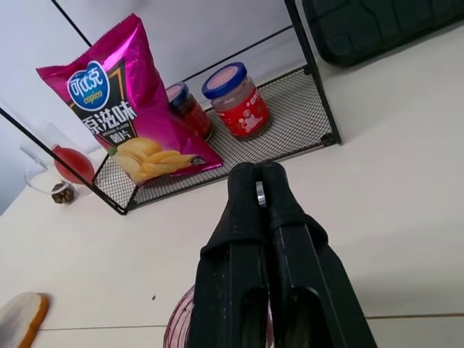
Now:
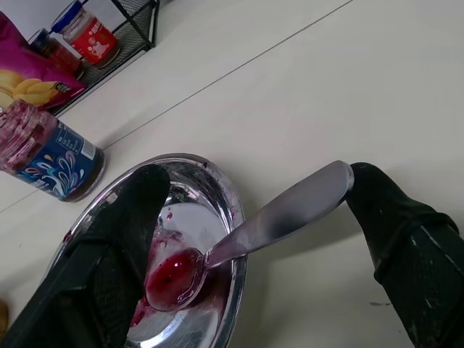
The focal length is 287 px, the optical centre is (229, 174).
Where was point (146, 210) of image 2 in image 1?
on the gripper
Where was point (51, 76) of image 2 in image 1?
[190, 148]
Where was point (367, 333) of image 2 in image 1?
out of view
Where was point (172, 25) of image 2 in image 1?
[364, 117]
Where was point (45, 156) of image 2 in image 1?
out of view
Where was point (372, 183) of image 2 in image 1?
on the gripper
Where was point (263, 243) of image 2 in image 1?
out of view
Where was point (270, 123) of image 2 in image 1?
out of view
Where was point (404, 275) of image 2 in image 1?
on the gripper
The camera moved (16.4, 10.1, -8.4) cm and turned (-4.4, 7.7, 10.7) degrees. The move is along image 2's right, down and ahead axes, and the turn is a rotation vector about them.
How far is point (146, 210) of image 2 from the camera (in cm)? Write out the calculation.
In image 1: it moves with the camera, so can't triangulate
Depth by eye ≈ 8.7 cm
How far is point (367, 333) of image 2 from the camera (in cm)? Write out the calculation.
In image 1: out of view, so can't triangulate
Depth by eye ≈ 9.6 cm
